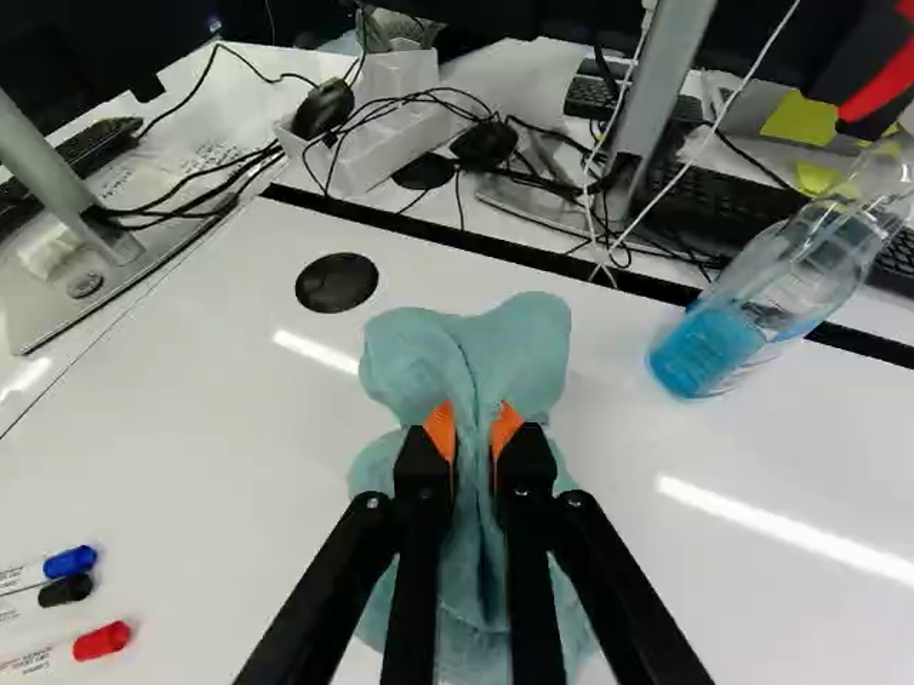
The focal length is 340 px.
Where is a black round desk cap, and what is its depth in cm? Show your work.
Location: (334, 284)
Edge pixels: (300, 301), (373, 264)
Apparent span = √((373 - 300)² + (301 - 264)²) = 82 px
Physical span ≈ 8.8 cm
Depth = focal length · physical span / apparent span = 340 · 8.8 / 82 = 36.5 cm
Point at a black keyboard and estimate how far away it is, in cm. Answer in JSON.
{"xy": [96, 146], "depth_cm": 55.5}
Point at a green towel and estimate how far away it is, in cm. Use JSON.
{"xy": [426, 357], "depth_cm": 16.9}
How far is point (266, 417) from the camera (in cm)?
29.6
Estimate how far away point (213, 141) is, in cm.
61.6
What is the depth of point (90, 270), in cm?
44.2
